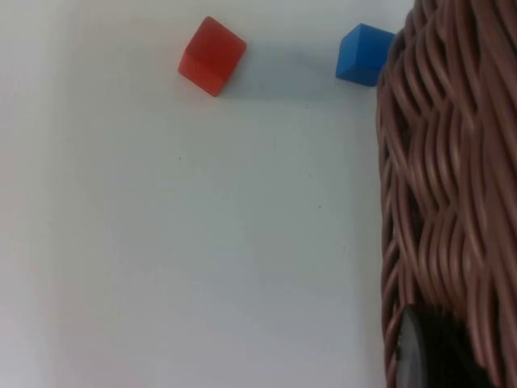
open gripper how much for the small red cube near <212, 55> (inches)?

1.2 inches

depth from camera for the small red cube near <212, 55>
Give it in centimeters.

29.2 centimeters

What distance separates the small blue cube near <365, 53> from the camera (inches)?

12.9 inches

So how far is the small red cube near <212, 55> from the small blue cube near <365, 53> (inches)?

4.1 inches

